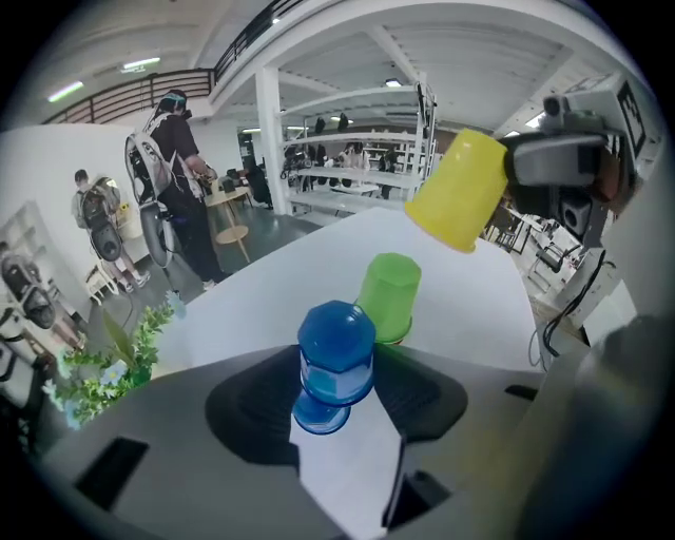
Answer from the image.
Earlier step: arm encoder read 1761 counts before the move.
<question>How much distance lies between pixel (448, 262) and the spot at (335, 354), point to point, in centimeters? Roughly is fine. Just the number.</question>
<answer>44</answer>
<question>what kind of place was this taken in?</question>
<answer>A large indoor workshop or lab</answer>
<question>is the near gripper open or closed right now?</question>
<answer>It looks closed around the blue object.</answer>
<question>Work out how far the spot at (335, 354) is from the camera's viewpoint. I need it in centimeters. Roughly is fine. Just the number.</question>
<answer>8</answer>
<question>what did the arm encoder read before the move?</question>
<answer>1761 counts</answer>
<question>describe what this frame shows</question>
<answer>A wrist-view shot of a blue cup at the gripper, with a green cup on a white table, a yellow cup held by another gripper, and people wearing backpacks in the room behind.</answer>
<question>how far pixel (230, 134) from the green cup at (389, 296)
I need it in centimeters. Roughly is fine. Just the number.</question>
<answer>648</answer>
